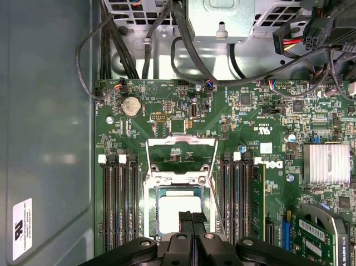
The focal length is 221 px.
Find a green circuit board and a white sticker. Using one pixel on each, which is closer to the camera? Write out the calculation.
Green circuit board: at (166, 111), depth ≈ 23.7 cm
White sticker: at (23, 228), depth ≈ 12.5 cm
Depths: 12.5 < 23.7
Closer: white sticker
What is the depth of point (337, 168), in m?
0.232
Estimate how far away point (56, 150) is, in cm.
16.2
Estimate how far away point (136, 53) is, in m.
0.255
